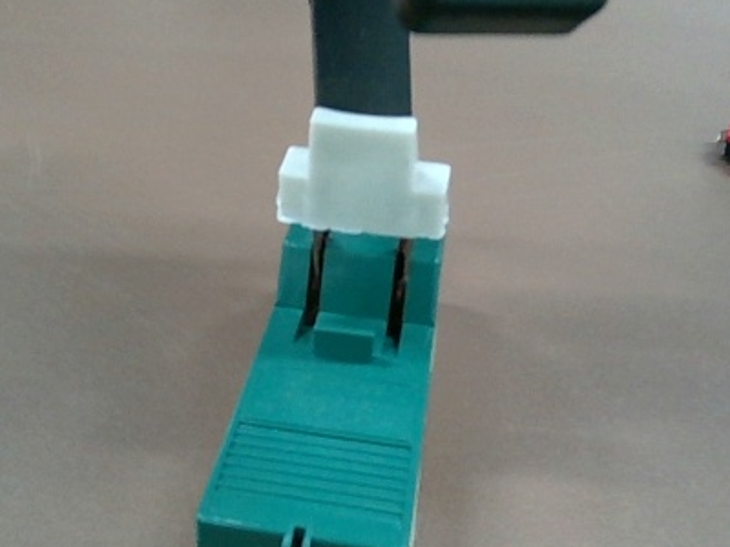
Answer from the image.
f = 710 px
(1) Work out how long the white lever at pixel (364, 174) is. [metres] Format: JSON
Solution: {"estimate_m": 0.041}
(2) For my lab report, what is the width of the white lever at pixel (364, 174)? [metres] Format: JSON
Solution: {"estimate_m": 0.027}
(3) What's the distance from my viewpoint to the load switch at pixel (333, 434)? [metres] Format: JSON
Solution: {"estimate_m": 0.155}
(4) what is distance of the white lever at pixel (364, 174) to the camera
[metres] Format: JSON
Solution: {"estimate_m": 0.168}
